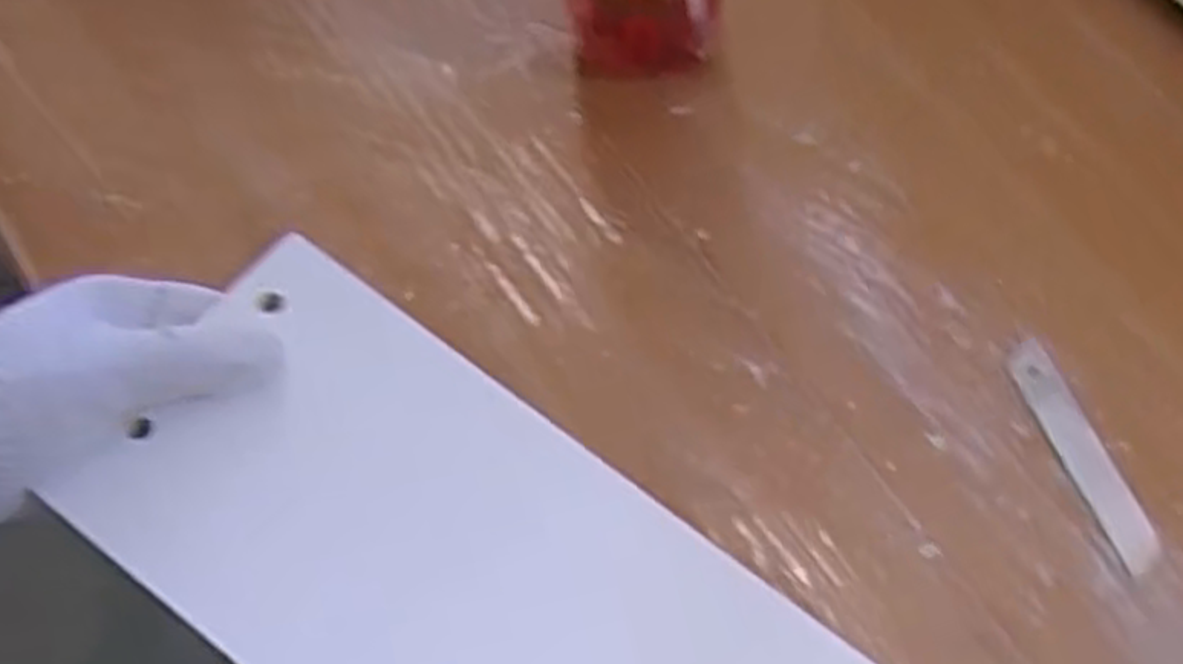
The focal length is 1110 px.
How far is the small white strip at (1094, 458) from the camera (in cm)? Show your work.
Endpoints: (1016, 345), (1152, 568)
True size ≈ 10.1 cm
Apparent size = √((1152 - 1016)² + (568 - 345)²) = 261 px
Distance = focal length × true size / apparent size = 1110 × 10.1 / 261 = 43.0 cm
